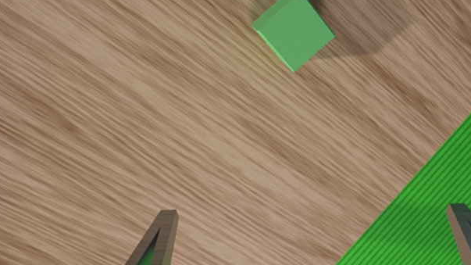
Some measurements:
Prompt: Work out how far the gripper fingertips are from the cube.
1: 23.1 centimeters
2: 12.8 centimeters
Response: 2

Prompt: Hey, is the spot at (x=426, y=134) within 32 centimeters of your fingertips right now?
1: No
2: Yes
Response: 2

